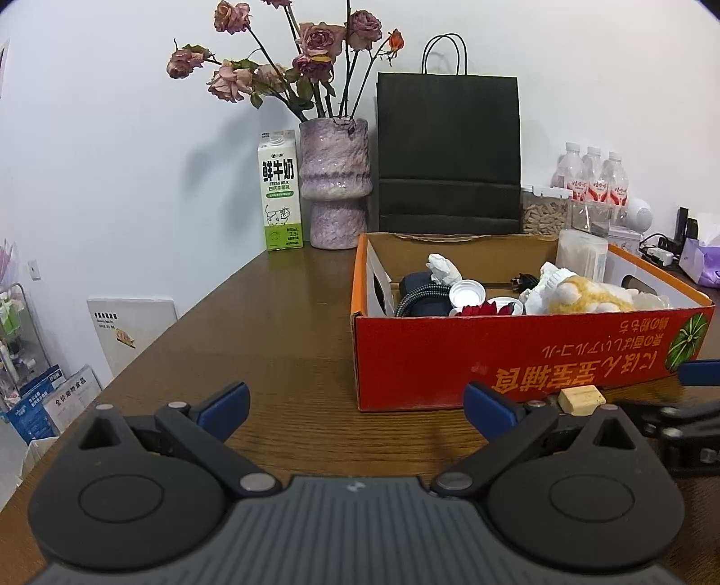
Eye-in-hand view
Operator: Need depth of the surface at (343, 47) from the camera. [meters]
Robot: about 0.484 meters
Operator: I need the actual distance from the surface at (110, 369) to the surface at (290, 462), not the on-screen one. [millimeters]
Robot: about 1248 millimeters
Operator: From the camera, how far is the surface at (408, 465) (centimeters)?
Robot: about 17.6 centimeters
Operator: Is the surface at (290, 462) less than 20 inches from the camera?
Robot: yes
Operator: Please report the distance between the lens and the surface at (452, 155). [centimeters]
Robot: about 53.7 centimeters
